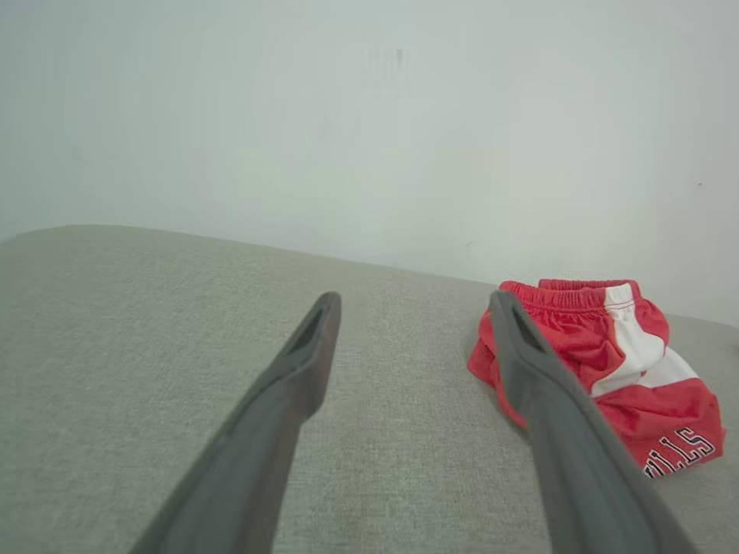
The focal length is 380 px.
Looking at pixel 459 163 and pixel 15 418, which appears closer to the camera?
pixel 15 418

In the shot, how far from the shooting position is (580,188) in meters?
0.57

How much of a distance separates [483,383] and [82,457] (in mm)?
234

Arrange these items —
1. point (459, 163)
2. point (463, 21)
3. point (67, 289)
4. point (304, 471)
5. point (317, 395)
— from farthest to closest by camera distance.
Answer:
point (459, 163) > point (463, 21) > point (67, 289) > point (304, 471) > point (317, 395)

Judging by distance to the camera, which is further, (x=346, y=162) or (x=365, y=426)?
(x=346, y=162)

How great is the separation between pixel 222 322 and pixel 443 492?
19.1 cm

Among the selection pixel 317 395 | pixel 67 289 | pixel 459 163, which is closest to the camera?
pixel 317 395

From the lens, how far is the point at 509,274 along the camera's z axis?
0.64 m

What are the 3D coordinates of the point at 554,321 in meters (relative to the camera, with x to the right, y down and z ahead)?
(0.127, 0.031, 0.251)

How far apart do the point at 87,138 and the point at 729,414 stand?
0.80 metres

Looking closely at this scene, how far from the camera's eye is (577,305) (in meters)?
0.25

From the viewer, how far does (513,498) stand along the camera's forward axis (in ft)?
0.66

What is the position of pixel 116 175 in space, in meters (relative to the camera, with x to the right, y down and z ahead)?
(-0.353, -0.142, 0.556)

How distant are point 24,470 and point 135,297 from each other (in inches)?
5.70

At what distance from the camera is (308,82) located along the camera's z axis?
1.654ft

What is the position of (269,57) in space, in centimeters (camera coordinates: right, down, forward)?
(-12.9, -28.4, 49.1)

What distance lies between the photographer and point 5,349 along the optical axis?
0.24 meters

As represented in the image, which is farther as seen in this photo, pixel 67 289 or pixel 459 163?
pixel 459 163

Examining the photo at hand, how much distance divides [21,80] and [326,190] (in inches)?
16.10

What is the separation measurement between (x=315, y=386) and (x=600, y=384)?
20.3cm

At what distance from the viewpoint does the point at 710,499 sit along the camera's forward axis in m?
0.22

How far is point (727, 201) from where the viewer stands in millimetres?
585

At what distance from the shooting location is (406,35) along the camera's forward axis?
1.575 feet
